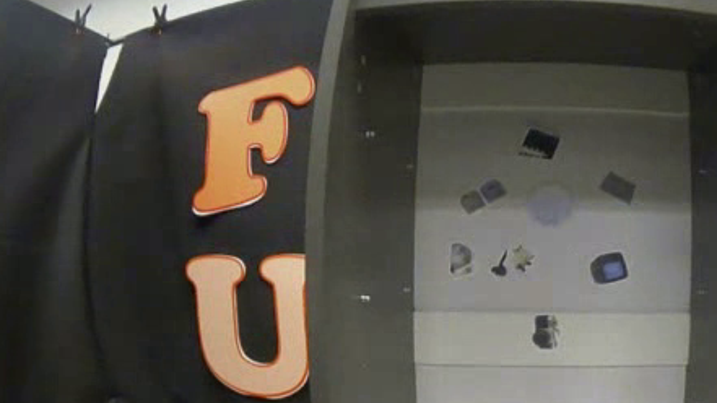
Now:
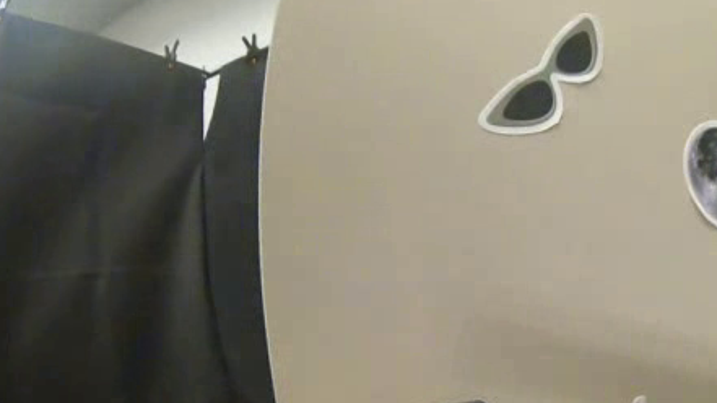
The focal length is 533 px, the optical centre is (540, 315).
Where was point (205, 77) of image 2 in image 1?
[107, 45]
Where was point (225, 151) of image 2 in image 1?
[114, 125]
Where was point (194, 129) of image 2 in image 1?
[87, 99]
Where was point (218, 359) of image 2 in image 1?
[93, 344]
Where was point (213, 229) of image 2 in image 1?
[95, 206]
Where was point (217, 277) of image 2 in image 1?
[95, 256]
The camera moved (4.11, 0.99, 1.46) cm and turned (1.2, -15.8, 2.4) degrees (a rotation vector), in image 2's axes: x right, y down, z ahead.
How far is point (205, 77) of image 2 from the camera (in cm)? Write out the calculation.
In image 1: (107, 45)
Lens distortion: too large to triangulate
Estimated depth ≈ 99.5 cm
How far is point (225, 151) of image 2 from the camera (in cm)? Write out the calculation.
In image 1: (114, 125)
Lens distortion: too large to triangulate
Estimated depth ≈ 99.1 cm
